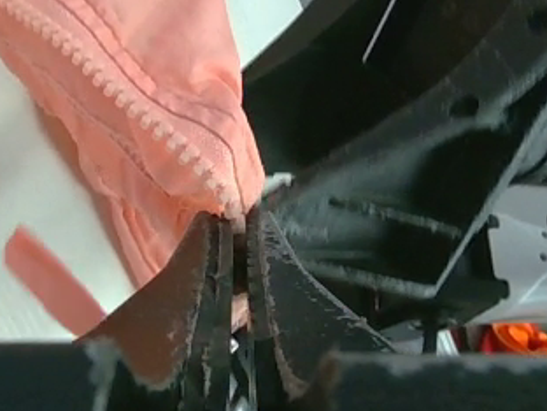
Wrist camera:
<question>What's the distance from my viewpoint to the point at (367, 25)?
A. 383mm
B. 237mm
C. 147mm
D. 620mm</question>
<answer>B</answer>
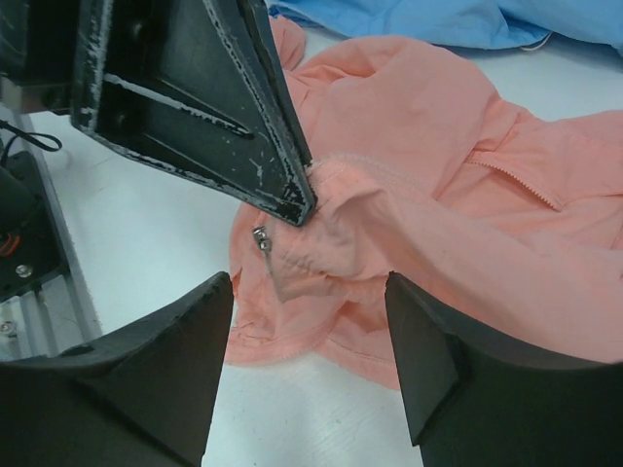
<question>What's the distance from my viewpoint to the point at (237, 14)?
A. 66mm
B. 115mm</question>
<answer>B</answer>
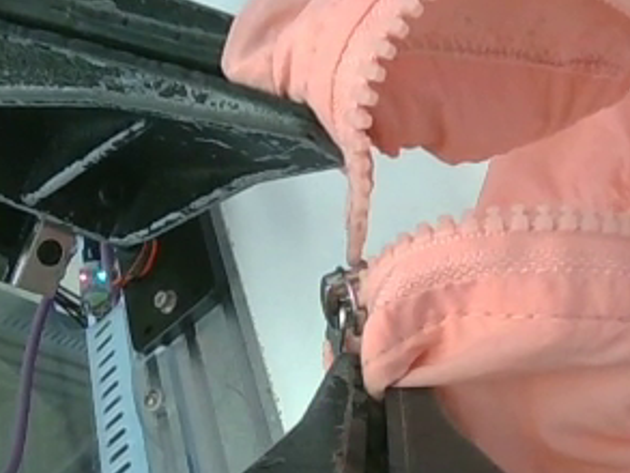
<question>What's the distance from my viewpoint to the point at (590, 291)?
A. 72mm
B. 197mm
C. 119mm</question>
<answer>C</answer>
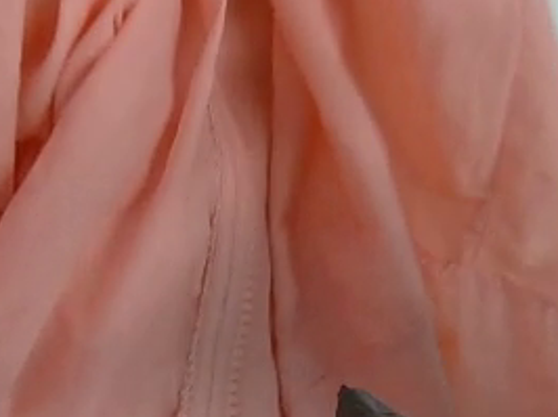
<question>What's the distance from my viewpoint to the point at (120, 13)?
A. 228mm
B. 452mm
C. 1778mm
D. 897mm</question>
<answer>A</answer>
